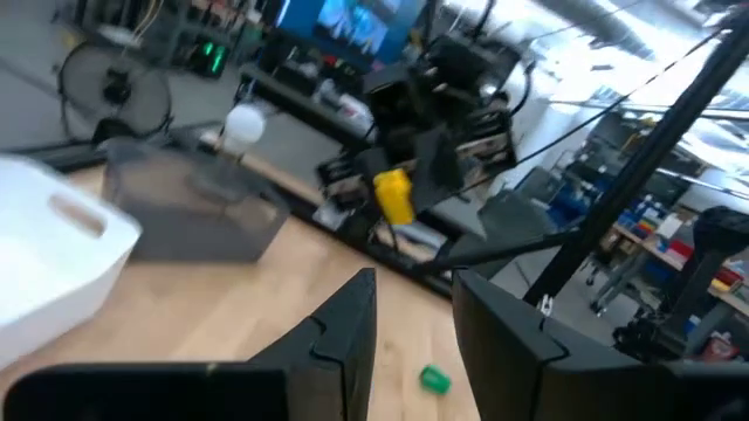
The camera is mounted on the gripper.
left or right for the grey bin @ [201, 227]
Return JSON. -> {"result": "left"}
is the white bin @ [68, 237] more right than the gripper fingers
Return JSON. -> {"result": false}
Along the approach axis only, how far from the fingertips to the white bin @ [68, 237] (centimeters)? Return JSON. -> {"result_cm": 20.8}
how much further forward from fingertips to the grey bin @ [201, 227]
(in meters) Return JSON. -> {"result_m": 0.293}
